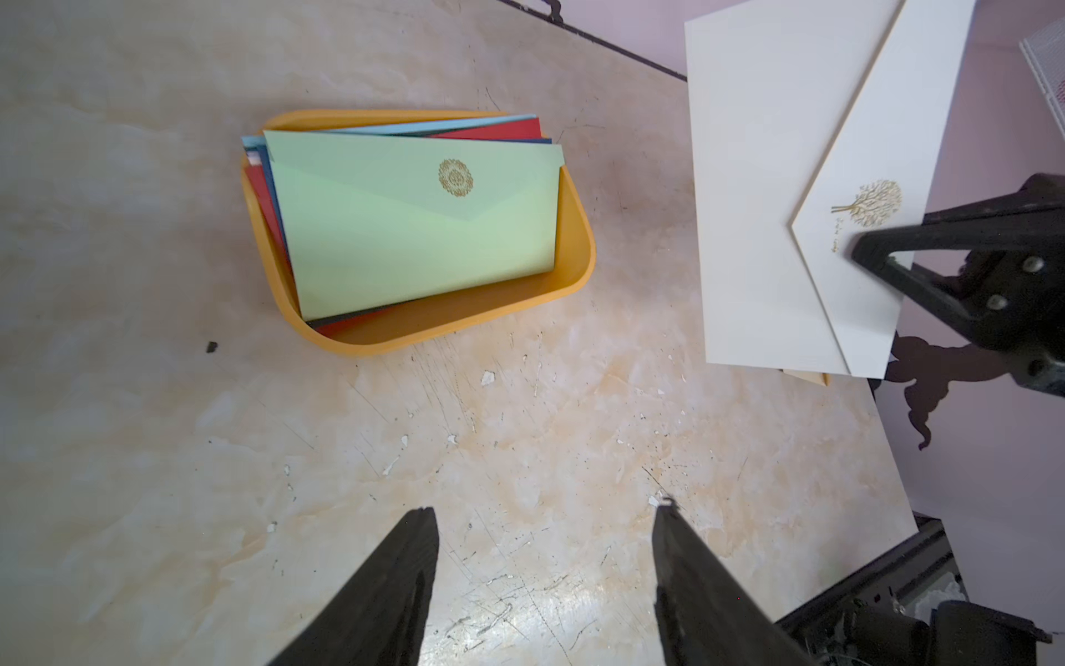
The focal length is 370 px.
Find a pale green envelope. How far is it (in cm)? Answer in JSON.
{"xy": [412, 218], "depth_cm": 25.9}
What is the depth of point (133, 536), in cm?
20.6
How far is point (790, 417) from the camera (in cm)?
50.0
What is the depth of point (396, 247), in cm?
26.2
